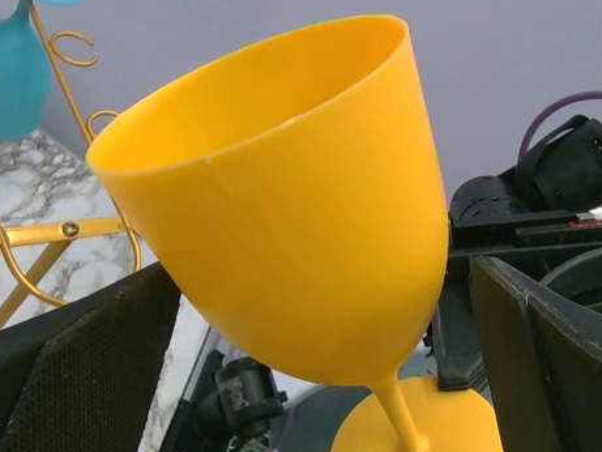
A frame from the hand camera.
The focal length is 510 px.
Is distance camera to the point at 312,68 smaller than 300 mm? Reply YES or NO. YES
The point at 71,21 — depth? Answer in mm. 715 mm
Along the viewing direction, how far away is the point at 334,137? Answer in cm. 9.4 cm
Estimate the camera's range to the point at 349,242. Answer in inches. 4.2 in
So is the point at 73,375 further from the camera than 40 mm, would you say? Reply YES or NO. YES
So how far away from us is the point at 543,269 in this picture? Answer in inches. 10.3 in
